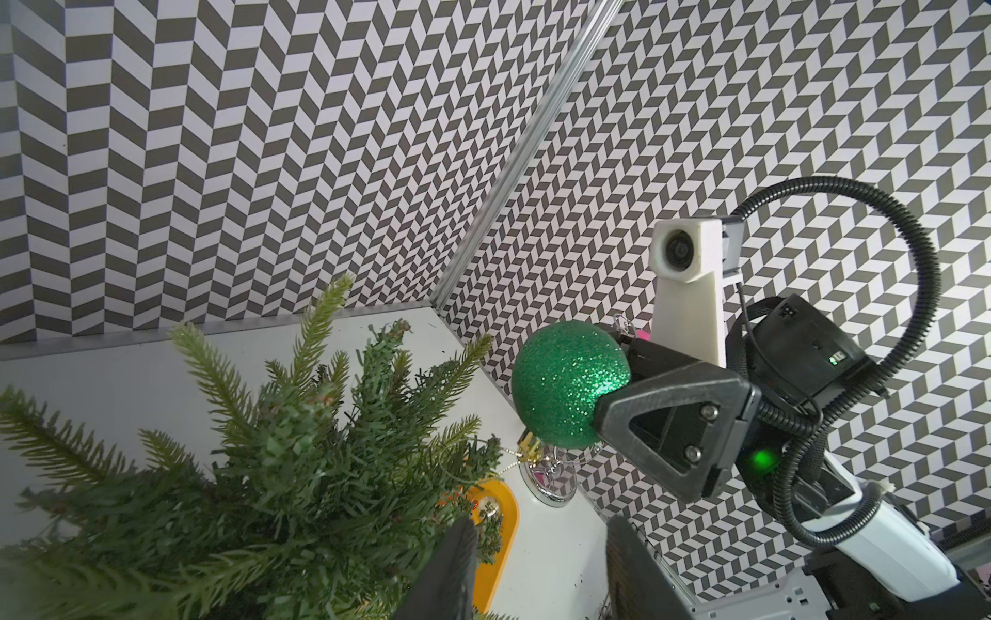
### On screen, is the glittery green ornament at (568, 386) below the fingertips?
No.

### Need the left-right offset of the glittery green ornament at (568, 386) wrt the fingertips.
Looks like 2.1cm right.

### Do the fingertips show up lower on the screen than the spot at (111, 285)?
Yes.

